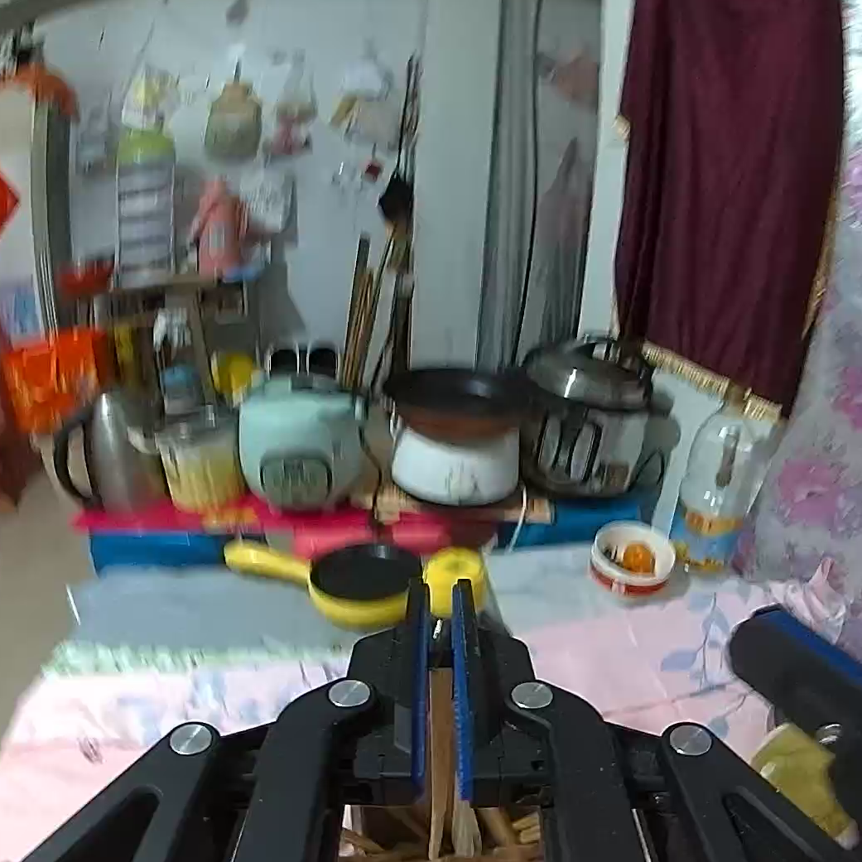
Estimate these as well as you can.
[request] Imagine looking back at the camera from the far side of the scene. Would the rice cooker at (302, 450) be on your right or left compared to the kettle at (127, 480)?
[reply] left
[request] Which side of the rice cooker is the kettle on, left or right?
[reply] left
